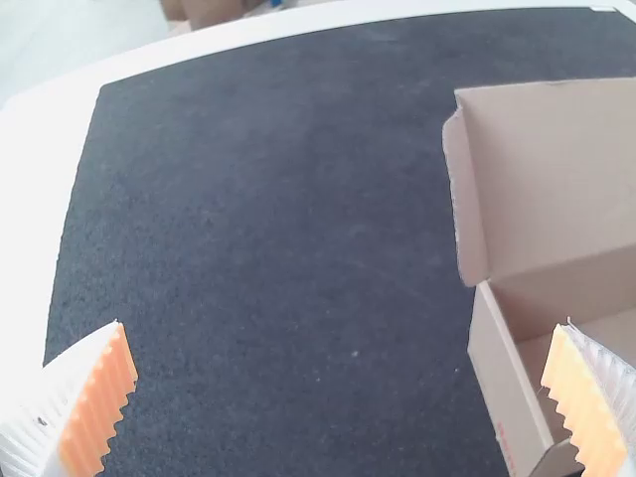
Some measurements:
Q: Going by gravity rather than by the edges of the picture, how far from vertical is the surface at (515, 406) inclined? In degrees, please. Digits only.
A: 1
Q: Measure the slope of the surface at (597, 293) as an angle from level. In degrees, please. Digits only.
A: 90
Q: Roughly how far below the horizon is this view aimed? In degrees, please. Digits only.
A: 45
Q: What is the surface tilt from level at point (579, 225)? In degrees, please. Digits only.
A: 43
